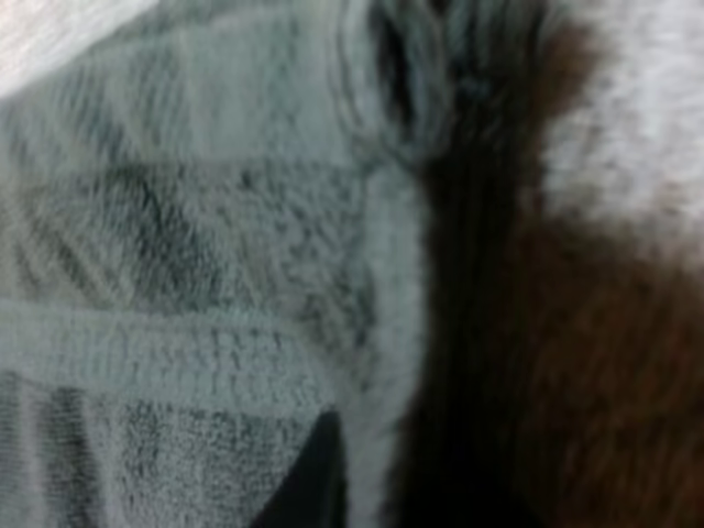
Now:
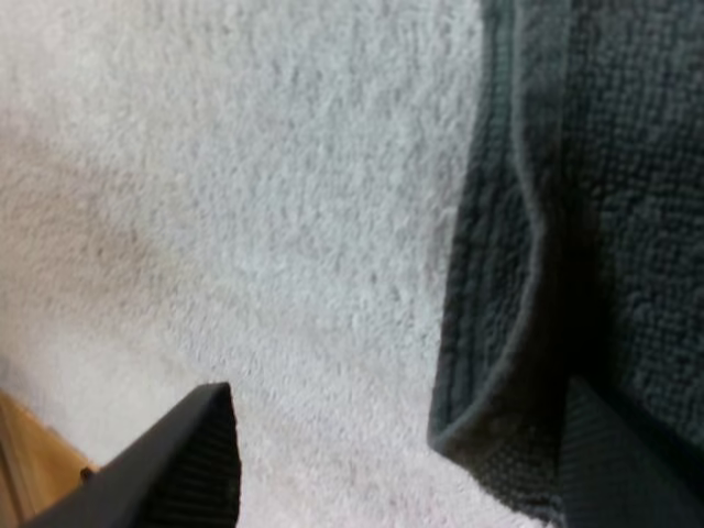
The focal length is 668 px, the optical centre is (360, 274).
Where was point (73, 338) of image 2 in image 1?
out of view
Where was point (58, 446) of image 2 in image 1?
out of view
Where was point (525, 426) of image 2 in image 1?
out of view
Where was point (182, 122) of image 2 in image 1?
out of view
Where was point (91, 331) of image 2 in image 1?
out of view
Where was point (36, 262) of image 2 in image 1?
out of view
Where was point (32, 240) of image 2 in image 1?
out of view
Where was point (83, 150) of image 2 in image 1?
out of view
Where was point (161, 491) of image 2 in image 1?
on the gripper
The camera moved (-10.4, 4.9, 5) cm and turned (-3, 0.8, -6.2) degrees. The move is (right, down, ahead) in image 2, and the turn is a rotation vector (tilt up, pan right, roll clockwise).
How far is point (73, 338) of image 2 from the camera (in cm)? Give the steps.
Same point in image 1: out of view, so can't triangulate
Depth ≈ 34.6 cm
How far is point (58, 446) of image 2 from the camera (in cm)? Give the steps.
Same point in image 1: out of view, so can't triangulate
Depth ≈ 42.0 cm
